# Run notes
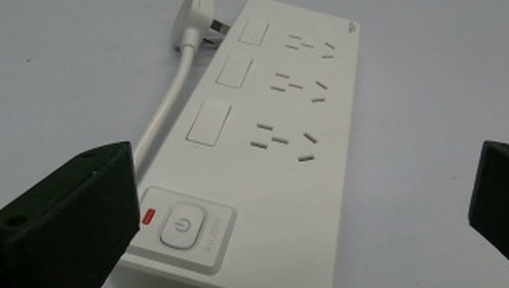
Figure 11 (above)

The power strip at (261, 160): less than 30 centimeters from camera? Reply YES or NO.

YES

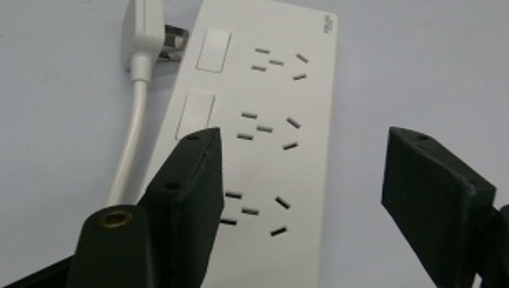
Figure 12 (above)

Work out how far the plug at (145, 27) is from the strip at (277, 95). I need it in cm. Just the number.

8.0

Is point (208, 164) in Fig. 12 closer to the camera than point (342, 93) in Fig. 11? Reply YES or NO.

YES

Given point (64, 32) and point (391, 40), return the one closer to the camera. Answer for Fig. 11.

point (64, 32)

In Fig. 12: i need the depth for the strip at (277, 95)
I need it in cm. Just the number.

19.8

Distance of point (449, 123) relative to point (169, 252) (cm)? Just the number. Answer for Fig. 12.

21.1

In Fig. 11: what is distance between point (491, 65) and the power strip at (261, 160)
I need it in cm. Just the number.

24.2

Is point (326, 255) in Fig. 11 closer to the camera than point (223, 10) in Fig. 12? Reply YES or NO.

YES

